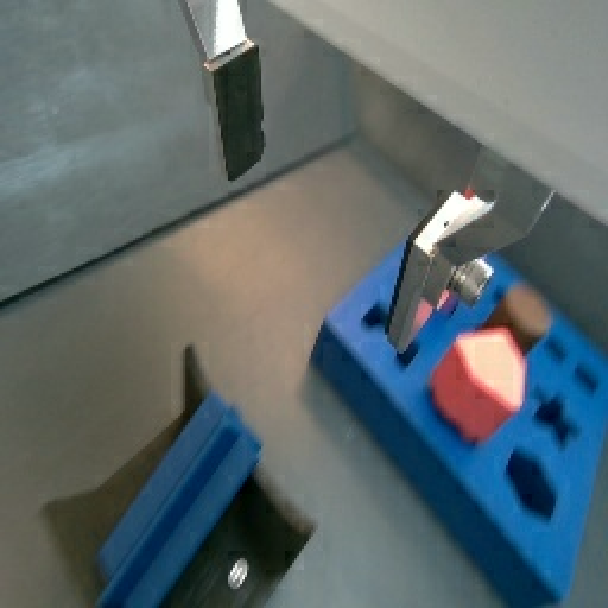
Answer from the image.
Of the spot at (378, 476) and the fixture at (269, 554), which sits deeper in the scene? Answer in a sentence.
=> For the spot at (378, 476) versus the fixture at (269, 554), the deeper object is the spot at (378, 476).
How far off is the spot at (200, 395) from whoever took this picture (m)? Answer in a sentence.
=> The photo places the spot at (200, 395) at a depth of 0.253m.
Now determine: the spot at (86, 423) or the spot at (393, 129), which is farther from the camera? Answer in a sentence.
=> Depth comparison of the spot at (86, 423) and the spot at (393, 129): the farther is the spot at (393, 129).
